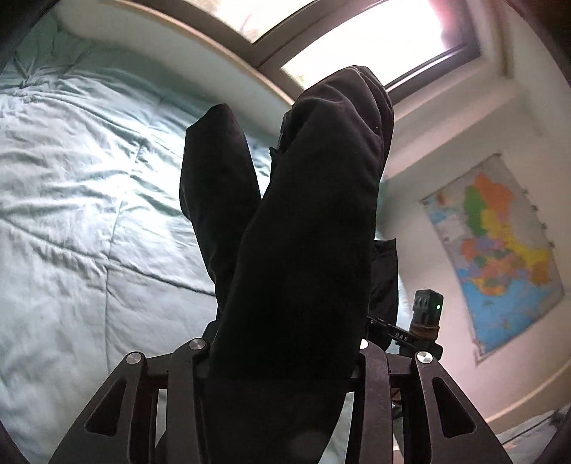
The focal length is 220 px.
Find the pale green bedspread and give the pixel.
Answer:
[79, 214]

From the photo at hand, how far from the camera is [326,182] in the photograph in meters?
0.089

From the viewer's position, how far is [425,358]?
0.207ft

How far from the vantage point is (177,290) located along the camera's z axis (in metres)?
0.359

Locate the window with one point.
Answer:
(360,46)

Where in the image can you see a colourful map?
(496, 250)

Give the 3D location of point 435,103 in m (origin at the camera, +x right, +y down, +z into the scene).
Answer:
(0.791, -0.719, 0.749)

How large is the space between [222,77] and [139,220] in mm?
534

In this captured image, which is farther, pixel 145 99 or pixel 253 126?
pixel 253 126

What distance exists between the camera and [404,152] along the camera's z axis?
93.0 centimetres

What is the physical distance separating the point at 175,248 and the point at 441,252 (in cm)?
114.4

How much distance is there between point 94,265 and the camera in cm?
25.5

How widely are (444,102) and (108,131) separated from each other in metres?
1.401

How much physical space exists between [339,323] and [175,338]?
1.106ft

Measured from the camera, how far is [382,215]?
44.50 inches

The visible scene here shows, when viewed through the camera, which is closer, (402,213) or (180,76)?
(180,76)

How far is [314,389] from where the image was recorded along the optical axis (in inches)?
2.53

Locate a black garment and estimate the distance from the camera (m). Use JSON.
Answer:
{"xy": [303, 232], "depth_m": 0.081}

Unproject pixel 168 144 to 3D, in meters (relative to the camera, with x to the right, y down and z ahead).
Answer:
(-0.299, -0.260, 0.484)

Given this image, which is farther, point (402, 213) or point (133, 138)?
point (402, 213)

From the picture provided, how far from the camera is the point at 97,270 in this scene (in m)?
0.259
